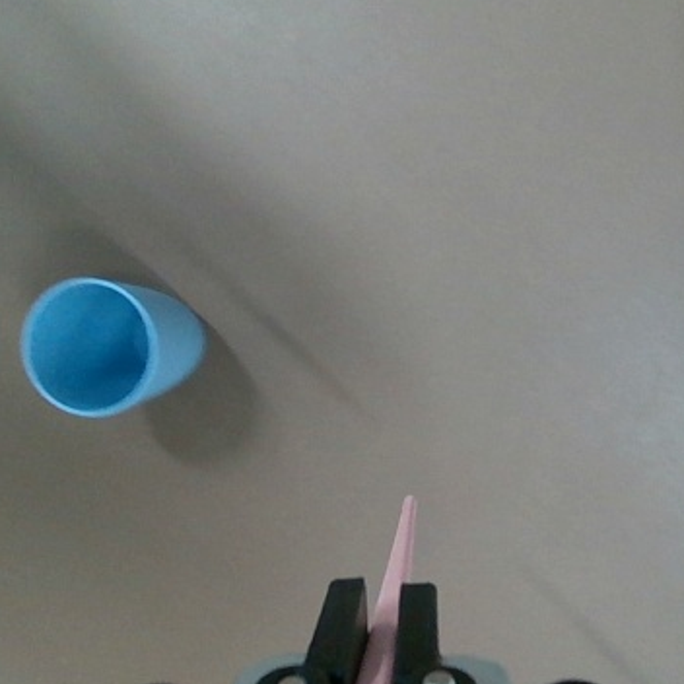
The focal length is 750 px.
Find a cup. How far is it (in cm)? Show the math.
Position in the image: (107, 346)
Opposite edges: (22, 333), (195, 368)
Size in pixels = √((195 - 22)² + (368 - 333)²) = 177 px
Real size ≈ 10.3 cm
Depth = focal length · real size / size in pixels = 750 · 10.3 / 177 = 43.6 cm
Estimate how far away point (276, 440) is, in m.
0.512
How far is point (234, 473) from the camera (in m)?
0.516
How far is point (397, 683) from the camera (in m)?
0.119
